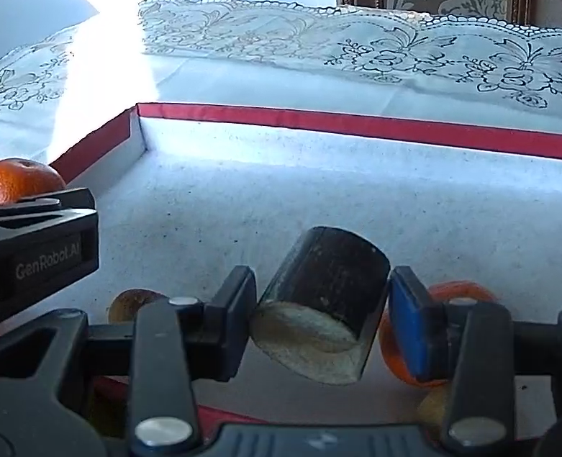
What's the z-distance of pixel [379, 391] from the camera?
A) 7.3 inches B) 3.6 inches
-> A)
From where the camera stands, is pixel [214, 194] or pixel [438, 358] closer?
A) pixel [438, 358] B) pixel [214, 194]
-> A)
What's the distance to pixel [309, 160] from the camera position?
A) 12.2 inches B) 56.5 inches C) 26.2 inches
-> A)
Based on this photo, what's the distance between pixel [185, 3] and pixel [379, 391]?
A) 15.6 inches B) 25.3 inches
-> B)
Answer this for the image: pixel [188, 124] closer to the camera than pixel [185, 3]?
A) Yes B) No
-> A)
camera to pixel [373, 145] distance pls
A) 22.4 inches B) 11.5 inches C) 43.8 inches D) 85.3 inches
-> B)
